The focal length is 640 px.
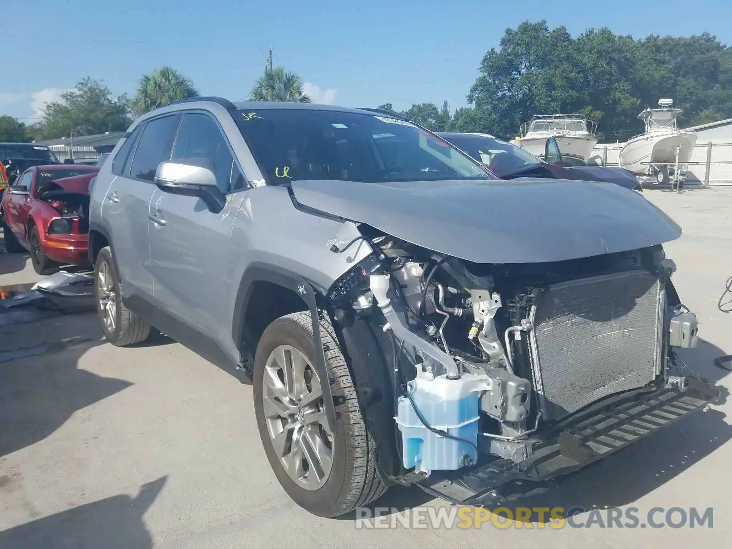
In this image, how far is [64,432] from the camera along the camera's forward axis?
3998 millimetres

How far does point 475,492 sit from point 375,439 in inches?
17.1

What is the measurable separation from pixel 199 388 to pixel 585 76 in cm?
5072

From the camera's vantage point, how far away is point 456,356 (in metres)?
2.62

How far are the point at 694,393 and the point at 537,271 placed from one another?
1.15 m

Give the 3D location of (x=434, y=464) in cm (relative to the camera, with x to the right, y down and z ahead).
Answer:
(26, 73, 244)

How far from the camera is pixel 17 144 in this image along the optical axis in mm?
16000

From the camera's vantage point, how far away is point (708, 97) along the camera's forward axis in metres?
66.8

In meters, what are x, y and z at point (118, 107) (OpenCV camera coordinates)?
(-26.37, -17.83, 67.88)

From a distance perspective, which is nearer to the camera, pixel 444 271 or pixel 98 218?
pixel 444 271

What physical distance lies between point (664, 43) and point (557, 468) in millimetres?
83489

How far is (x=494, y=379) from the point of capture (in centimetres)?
248

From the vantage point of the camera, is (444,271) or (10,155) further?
(10,155)

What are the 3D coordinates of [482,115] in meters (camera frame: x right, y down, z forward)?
(9.63, -13.19, 52.66)

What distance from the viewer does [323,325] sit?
107 inches

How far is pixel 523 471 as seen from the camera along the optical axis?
8.05 feet

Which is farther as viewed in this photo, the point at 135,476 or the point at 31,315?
the point at 31,315

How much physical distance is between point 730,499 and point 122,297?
170 inches

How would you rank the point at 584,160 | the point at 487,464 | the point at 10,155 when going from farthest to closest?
1. the point at 584,160
2. the point at 10,155
3. the point at 487,464

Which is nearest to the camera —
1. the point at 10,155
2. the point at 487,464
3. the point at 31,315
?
the point at 487,464

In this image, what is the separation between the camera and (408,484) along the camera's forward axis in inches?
101

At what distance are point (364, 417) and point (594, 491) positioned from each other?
1.42 metres

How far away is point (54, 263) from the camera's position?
892 centimetres
